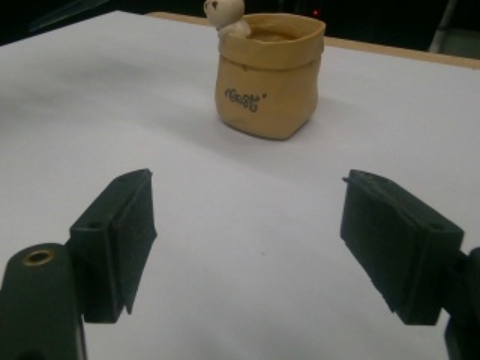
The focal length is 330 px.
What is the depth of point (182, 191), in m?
0.221
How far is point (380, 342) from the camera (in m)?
0.138
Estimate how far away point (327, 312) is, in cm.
14.9
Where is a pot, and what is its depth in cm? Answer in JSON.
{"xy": [269, 74], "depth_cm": 22.5}
